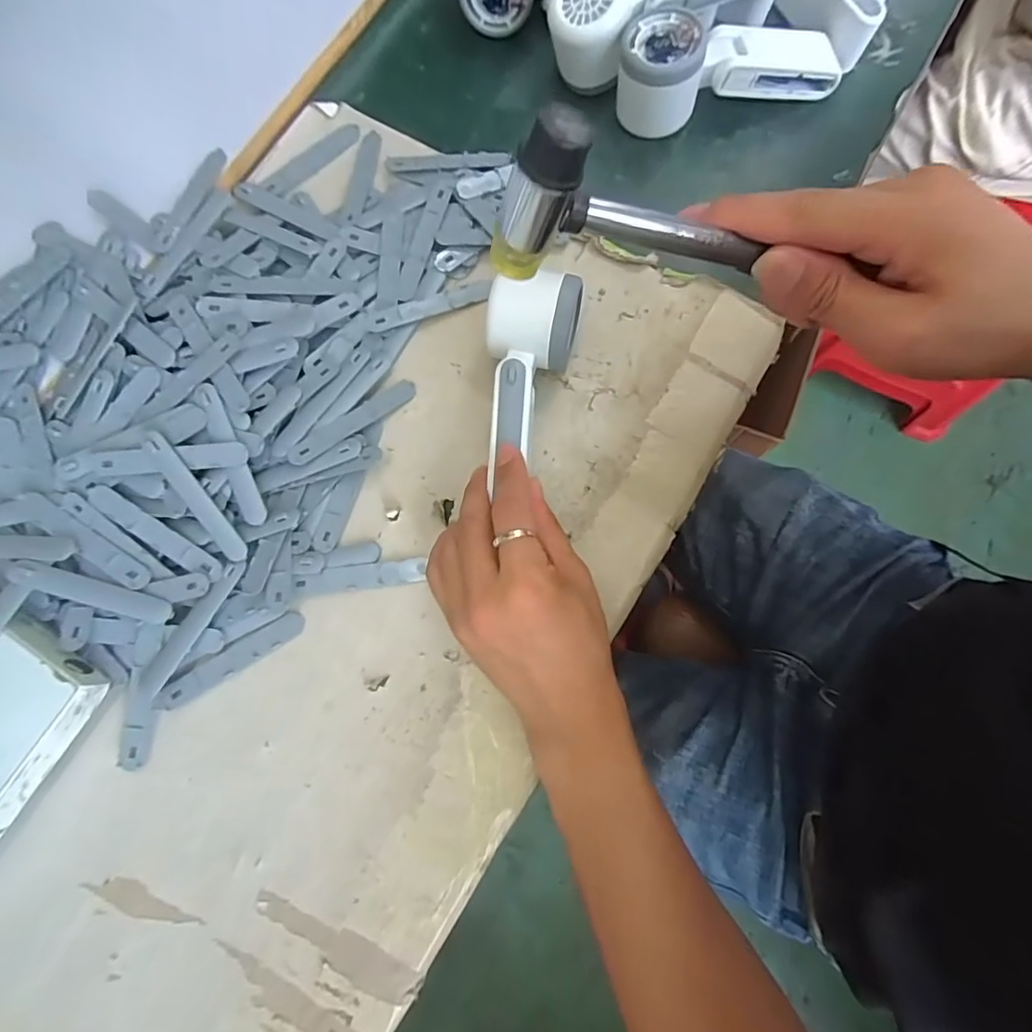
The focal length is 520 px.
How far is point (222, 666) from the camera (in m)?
0.318
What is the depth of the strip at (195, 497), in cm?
32.2
